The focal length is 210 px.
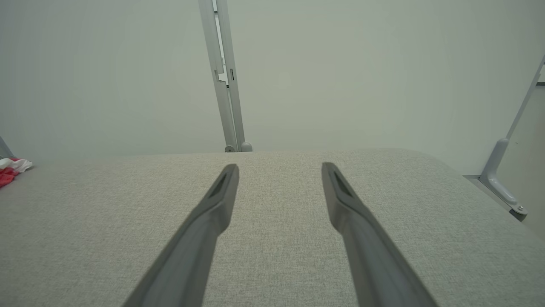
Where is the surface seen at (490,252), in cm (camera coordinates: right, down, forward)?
(24.3, 11.1, 22.3)

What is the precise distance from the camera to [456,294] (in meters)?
0.188

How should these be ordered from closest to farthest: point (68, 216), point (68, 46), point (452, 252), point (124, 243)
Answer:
1. point (452, 252)
2. point (124, 243)
3. point (68, 216)
4. point (68, 46)

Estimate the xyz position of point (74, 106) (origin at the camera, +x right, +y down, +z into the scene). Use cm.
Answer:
(-72.5, -16.8, 73.9)

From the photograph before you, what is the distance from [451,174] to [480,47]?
0.513 meters

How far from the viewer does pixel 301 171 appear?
376 mm

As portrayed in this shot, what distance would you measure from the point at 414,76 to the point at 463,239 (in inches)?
22.72

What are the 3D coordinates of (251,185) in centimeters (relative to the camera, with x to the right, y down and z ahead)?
(-3.5, 5.3, 34.5)

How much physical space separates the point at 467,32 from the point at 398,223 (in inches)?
26.58

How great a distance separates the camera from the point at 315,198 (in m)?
0.309

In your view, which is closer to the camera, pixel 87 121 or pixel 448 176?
pixel 448 176

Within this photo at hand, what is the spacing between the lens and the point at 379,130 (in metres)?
0.742

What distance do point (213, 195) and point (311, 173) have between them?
0.972ft

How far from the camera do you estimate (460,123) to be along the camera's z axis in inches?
27.95

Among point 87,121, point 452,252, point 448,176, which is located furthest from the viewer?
point 87,121

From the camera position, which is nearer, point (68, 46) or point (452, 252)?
point (452, 252)

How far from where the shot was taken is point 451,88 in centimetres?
65.8

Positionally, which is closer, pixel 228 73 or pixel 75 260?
pixel 75 260

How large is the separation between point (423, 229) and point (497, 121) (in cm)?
76.8

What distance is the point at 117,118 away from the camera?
0.754 meters

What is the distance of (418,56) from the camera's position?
0.621 metres

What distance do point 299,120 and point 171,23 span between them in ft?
1.609

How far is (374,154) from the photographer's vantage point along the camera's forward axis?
0.436 metres
